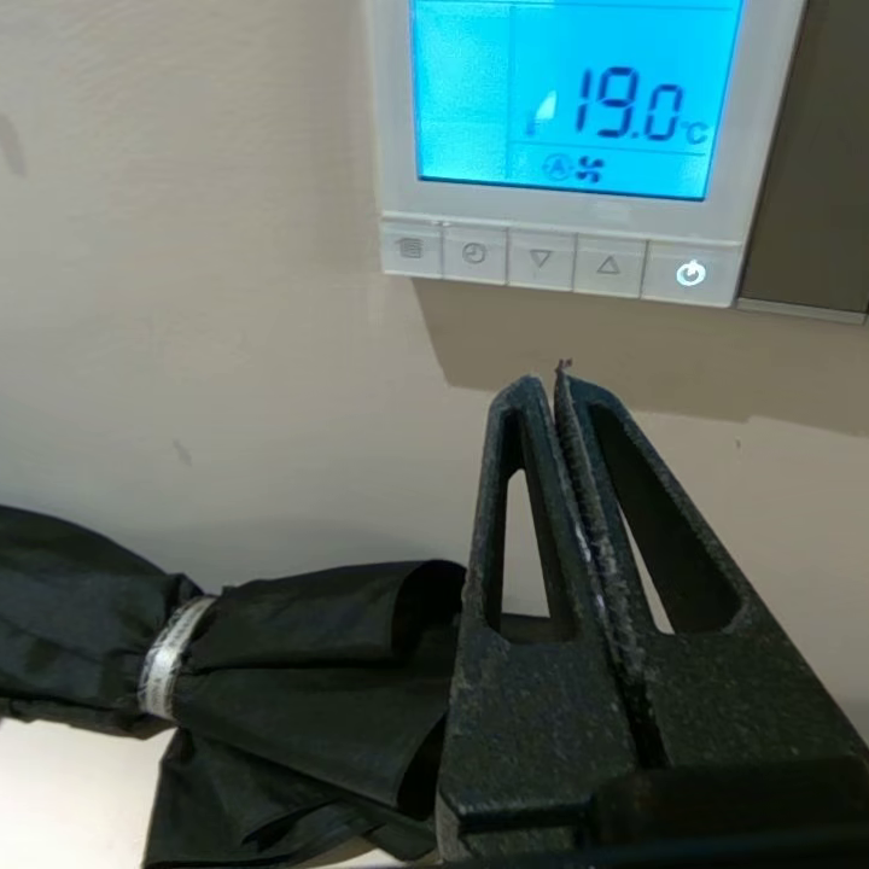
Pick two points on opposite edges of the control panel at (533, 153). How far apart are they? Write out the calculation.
Actual size ~ 8.4 cm
Edges: (378, 153), (769, 153)
Apparent size = 769 - 378 = 391 px
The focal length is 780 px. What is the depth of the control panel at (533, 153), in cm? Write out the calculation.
Depth = focal length * actual size / apparent size = 780 * 8.4 / 391 = 16.8 cm
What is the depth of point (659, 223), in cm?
17.2
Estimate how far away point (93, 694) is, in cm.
26.5
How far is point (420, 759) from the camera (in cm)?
21.8
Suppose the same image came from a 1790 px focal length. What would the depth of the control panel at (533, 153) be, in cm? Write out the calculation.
Depth = focal length * actual size / apparent size = 1790 * 8.4 / 391 = 38.5 cm
